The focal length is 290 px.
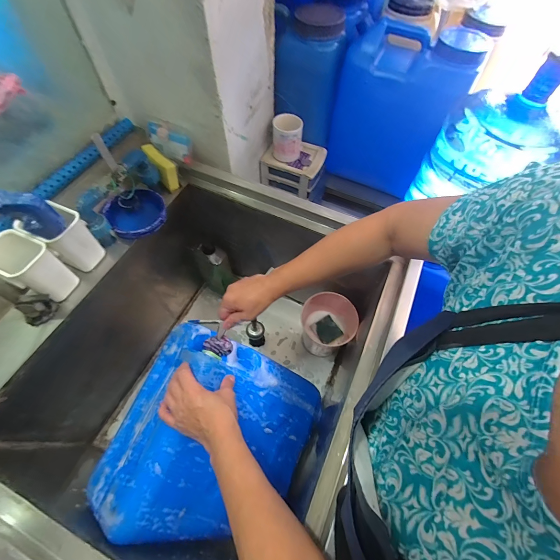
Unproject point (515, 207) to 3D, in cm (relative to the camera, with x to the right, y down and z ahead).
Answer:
(19.4, -5.9, 23.4)

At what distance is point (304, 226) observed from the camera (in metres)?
0.650

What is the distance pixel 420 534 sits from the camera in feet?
0.582

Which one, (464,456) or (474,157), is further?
(474,157)

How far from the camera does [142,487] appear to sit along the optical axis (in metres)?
0.414

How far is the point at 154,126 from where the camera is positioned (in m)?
0.657

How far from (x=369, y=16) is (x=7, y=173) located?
0.878m

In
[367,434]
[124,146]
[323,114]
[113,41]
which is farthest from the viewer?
[323,114]

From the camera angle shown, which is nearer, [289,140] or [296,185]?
[289,140]

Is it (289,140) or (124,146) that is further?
(289,140)

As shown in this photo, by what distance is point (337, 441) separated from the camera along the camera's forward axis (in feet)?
1.458

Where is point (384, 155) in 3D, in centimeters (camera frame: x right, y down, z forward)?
(34.1, -40.6, 93.8)

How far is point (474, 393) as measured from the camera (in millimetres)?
197

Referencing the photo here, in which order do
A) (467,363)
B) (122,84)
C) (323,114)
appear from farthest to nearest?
(323,114) → (122,84) → (467,363)

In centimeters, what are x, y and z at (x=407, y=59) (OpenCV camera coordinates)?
(32.8, -56.4, 73.7)

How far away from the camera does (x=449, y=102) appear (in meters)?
0.755

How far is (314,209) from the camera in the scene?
633 millimetres

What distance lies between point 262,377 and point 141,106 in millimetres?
634

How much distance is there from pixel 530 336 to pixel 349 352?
723 millimetres

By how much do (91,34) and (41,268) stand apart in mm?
445

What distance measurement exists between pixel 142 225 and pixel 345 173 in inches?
27.34

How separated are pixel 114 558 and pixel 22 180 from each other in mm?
619

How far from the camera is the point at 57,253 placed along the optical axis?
20.13 inches
